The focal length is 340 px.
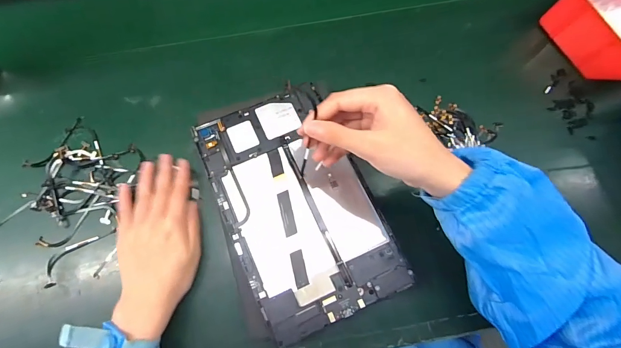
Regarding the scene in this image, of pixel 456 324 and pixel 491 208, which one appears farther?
pixel 456 324

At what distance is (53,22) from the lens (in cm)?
43.8

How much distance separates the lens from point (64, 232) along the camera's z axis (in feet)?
1.154

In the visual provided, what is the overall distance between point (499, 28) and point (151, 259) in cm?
51.3

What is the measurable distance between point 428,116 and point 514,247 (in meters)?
0.197

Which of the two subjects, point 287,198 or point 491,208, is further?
point 287,198

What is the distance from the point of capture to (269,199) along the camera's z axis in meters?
0.356

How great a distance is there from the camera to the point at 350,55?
1.486ft

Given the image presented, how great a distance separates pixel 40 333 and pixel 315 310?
27.9 cm

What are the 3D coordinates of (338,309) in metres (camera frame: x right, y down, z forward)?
(0.025, 0.129, 0.330)

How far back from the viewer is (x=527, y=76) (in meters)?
0.462

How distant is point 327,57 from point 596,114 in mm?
329

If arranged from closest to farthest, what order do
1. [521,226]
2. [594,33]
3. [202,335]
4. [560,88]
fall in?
1. [521,226]
2. [202,335]
3. [594,33]
4. [560,88]

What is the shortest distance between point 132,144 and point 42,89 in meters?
0.145

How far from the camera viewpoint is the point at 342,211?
17.18 inches

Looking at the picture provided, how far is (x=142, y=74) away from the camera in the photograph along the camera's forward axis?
42.2 cm

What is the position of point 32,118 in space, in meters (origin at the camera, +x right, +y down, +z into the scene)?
(-0.343, -0.069, 0.391)

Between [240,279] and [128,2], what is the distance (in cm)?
43.1

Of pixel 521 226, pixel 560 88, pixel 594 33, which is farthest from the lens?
pixel 560 88

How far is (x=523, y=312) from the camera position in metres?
0.287

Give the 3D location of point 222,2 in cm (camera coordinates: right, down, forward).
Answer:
(-12.8, -24.8, 47.3)

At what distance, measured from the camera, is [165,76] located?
420 millimetres

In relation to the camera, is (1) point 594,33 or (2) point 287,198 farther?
(1) point 594,33
